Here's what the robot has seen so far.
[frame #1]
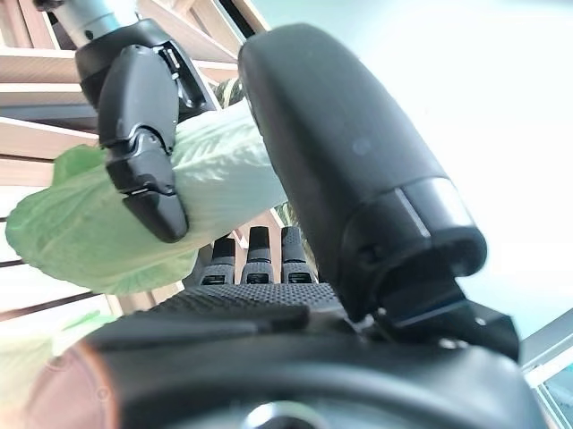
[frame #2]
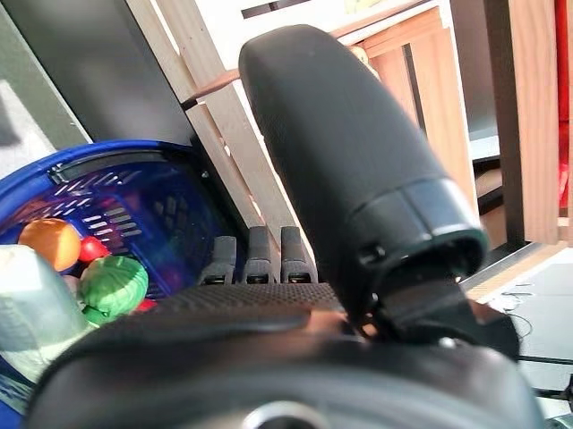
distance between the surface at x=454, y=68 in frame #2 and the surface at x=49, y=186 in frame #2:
52.2 cm.
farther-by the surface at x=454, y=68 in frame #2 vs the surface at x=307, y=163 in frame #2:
33.9 cm.
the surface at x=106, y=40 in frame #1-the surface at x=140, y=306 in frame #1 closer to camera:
The surface at x=106, y=40 in frame #1.
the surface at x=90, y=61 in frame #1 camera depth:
19.7 cm.
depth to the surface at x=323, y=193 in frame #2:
6.3 cm.
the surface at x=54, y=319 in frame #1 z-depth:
37.3 cm.
